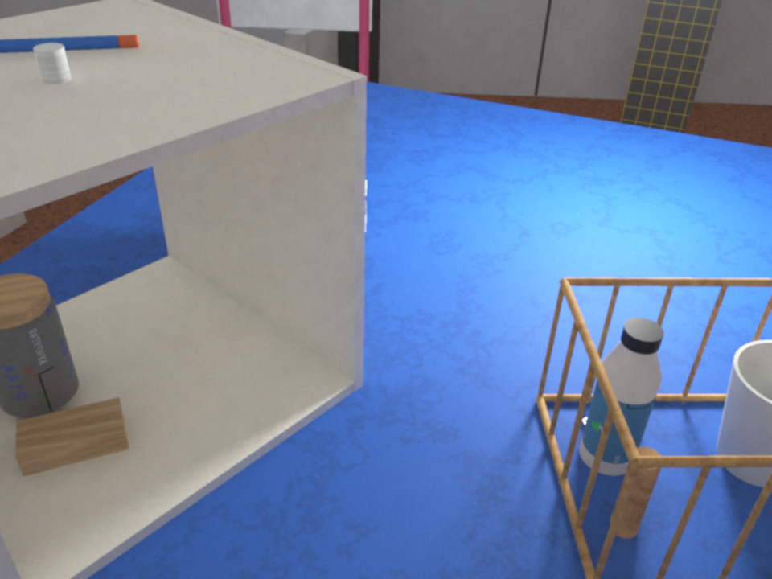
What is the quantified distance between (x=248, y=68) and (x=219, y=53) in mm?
44

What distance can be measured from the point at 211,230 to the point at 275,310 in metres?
0.112

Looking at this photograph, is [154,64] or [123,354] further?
[123,354]

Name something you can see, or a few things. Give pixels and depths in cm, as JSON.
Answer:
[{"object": "bottle", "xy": [630, 391], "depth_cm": 56.6}]

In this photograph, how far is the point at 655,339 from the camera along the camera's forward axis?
21.61 inches

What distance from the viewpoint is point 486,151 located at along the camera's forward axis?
1.156 meters

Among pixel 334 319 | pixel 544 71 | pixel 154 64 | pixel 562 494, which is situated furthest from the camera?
pixel 544 71

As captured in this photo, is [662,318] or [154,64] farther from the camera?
[662,318]

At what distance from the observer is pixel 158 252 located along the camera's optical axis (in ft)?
2.923

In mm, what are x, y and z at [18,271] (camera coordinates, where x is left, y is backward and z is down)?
(433, -849, -21)

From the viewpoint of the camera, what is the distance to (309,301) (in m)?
0.689

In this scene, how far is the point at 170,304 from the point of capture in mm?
786

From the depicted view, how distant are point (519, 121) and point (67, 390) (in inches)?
34.98

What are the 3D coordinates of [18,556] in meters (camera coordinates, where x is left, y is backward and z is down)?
(0.271, -0.532, 0.197)

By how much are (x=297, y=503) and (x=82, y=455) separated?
185 millimetres

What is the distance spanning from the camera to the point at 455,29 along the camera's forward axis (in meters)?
3.177

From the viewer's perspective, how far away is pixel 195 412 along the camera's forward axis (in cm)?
65.5

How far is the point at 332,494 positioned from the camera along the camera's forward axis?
1.963ft
